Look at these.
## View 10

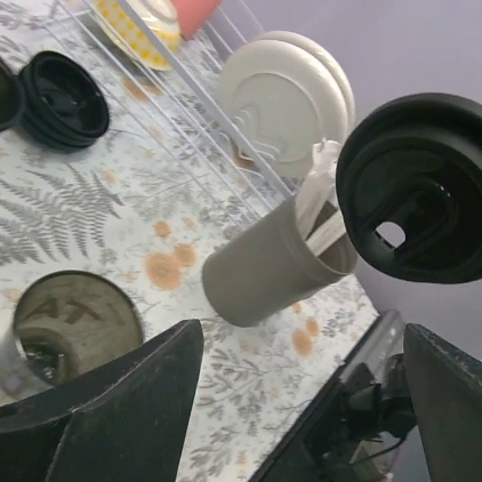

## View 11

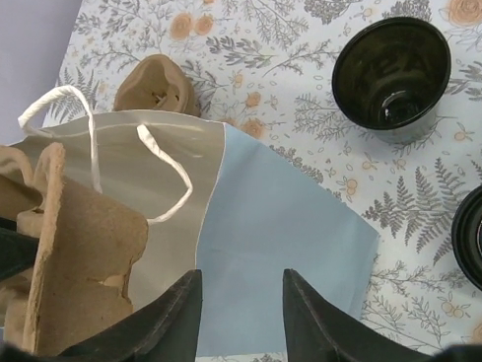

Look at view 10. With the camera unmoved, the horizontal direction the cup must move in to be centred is right.
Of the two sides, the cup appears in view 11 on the right.
